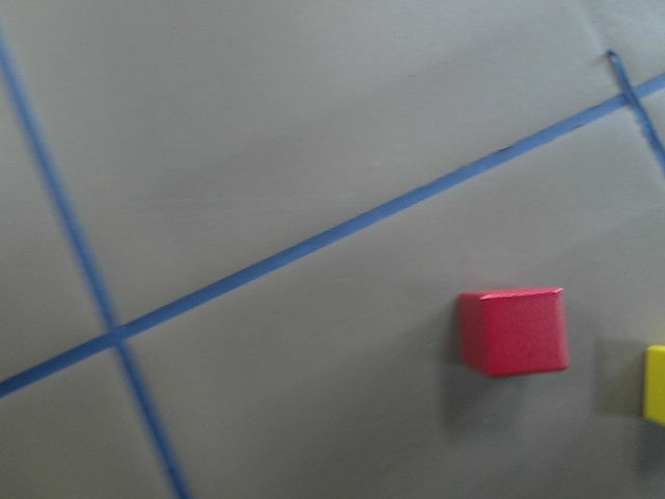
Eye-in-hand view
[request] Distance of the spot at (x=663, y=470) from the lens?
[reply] Roughly 0.330 m.
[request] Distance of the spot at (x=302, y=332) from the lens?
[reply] Roughly 0.330 m.
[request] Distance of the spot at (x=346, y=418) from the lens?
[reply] Roughly 0.326 m.
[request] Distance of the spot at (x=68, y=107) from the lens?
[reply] Roughly 0.338 m.
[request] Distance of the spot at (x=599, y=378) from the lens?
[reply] Roughly 0.335 m.
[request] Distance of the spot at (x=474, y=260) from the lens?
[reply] Roughly 0.339 m.
